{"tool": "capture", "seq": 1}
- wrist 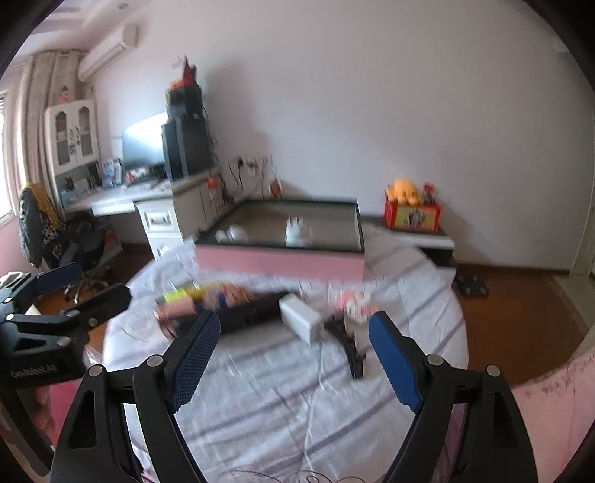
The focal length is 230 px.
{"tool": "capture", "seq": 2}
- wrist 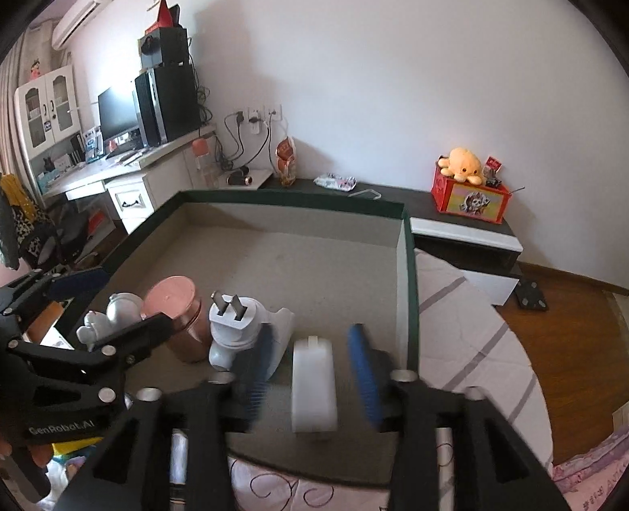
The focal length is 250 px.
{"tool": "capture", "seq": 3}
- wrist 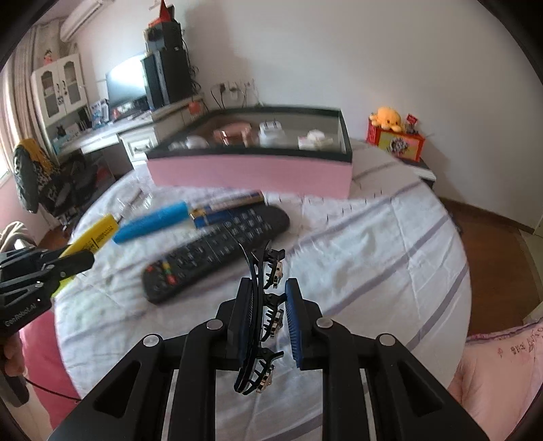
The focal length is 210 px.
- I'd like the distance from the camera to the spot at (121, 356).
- About 0.111 m
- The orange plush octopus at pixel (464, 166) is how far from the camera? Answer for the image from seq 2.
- About 0.790 m
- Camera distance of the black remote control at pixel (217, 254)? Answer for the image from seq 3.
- About 0.167 m
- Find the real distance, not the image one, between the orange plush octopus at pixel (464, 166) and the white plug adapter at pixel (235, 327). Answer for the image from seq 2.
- About 0.990 m
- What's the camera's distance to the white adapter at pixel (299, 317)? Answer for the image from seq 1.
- About 0.237 m
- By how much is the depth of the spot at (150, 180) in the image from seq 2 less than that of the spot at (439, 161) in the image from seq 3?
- 0.276 m
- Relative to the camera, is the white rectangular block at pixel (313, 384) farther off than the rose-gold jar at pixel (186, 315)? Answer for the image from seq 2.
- No
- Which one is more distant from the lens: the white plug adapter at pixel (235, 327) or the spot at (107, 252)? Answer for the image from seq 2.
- The spot at (107, 252)
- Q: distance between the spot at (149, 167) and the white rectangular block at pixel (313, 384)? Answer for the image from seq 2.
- About 0.988 m
